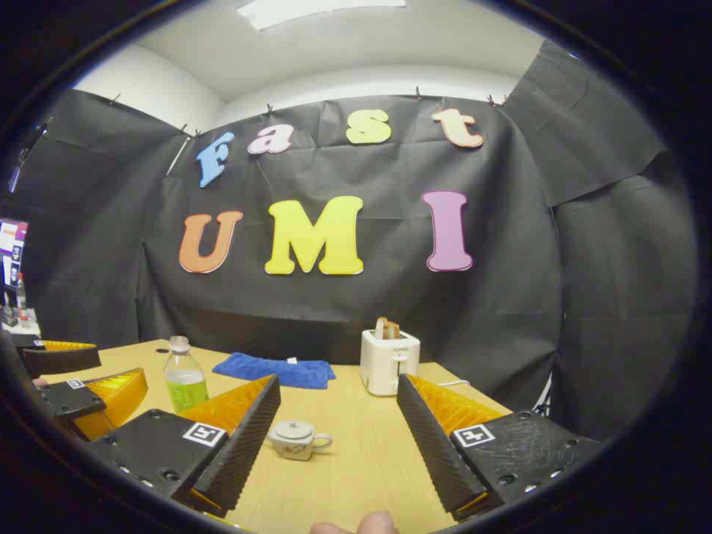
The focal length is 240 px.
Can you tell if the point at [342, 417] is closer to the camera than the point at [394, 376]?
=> Yes.
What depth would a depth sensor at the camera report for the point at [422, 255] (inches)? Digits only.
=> 31.7
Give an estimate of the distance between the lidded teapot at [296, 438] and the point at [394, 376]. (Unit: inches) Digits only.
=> 12.4
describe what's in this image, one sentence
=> A fisheye view over a wooden table with a bottle, a small teapot, a blue towel and a white toaster between black and orange gripper fingers, with colourful letters reading "Fast UMI" on a black curtain behind.
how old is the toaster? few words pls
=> Can't tell from a photo.
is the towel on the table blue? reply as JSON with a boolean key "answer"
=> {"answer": true}
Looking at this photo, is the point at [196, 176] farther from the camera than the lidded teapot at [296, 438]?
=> Yes.
